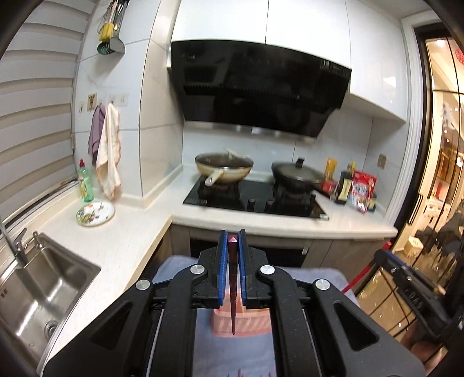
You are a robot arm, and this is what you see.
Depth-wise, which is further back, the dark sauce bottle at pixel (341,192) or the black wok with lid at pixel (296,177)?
the dark sauce bottle
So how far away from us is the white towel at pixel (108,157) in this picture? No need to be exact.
628 mm
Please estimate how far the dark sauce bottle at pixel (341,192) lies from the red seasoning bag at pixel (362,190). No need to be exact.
157 mm
